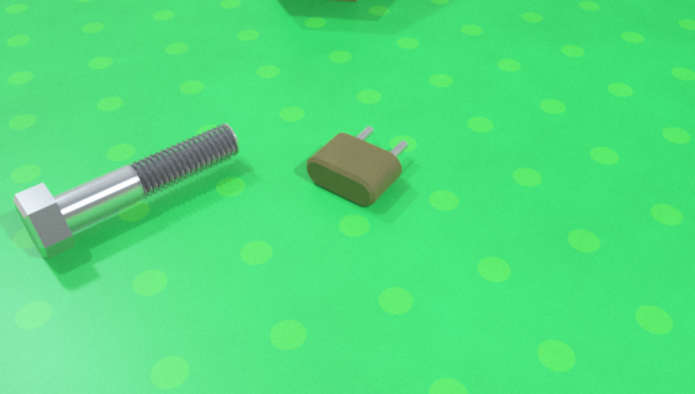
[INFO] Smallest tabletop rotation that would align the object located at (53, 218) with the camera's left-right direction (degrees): 39
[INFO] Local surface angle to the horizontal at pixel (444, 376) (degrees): 0
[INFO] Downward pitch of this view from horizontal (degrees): 43
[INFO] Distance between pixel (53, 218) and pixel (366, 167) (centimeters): 12.7
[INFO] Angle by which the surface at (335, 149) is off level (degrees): 1
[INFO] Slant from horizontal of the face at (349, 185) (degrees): 90
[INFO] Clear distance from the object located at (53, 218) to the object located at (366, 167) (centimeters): 3.2
